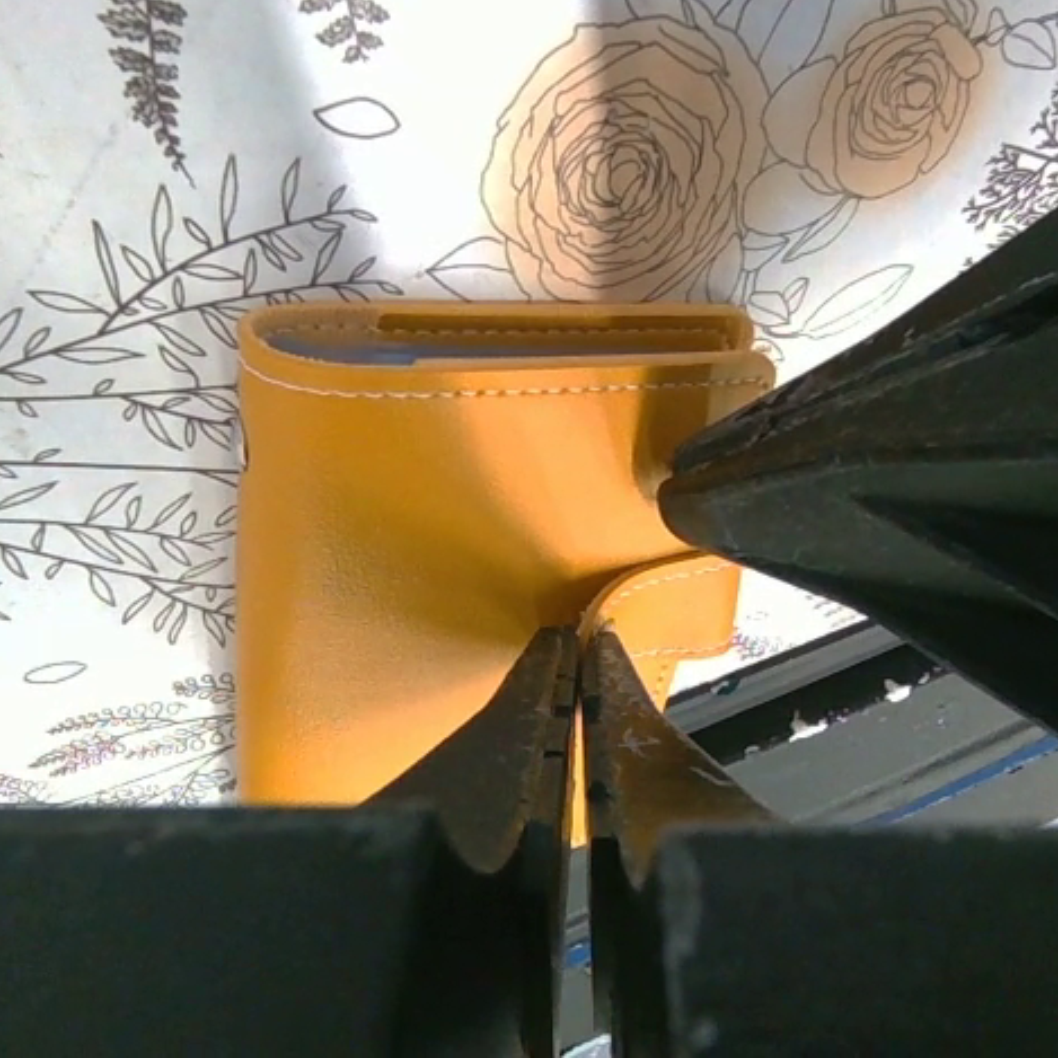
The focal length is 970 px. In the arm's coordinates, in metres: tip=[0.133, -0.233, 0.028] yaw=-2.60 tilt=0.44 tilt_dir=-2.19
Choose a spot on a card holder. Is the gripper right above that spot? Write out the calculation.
Card holder: pixel (395, 517)
Where the gripper would land: (526, 563)
Gap right in the picture ≈ -0.023 m
Gap up in the picture ≈ 0.030 m
Picture right, in the arm's axes = (cos(yaw), sin(yaw)) = (cos(-2.60), sin(-2.60)) = (-0.857, -0.516)
Picture up, in the arm's axes = (-sin(yaw), cos(yaw)) = (0.516, -0.857)
Move = gap right * picture right + gap up * picture up = -0.023 * (-0.857, -0.516) + 0.030 * (0.516, -0.857) = (0.035, -0.014) m
Target = tip + move = (0.133, -0.233) + (0.035, -0.014) = (0.168, -0.247) m
Distance to move = sqrt(0.035^2 + (-0.014)^2) = 0.038 m
Lined up (within 0.02 m)? 0.038 >= 0.02, so no
